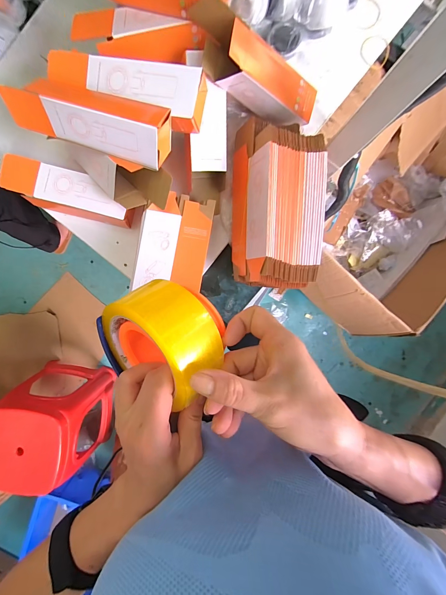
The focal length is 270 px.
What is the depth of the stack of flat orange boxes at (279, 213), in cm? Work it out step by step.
Edges: (282, 126), (274, 288)
True size: about 27.6 cm
Apparent size = sqrt((282 - 274)^2 + (288 - 126)^2) = 162 px
Distance = focal length * true size / apparent size = 270 * 27.6 / 162 = 46.0 cm
